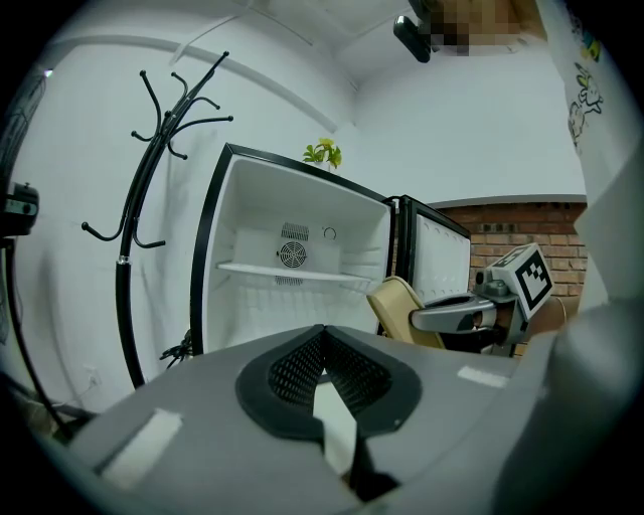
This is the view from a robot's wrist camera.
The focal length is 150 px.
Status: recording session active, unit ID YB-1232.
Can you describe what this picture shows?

A wide-angle view past a black gripper shows an open, empty fridge with a plant above it, a black coat stand on the left, and another gripper with a black-and-white marker holding something beige on the right.

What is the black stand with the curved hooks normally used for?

It is normally used for hanging up coats, hats and bags.

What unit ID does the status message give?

The unit ID is YB-1232.

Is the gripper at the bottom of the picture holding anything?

No, there doesn't appear to be any object held between its black fingers.

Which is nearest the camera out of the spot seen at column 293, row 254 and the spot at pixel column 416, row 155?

The spot seen at column 293, row 254

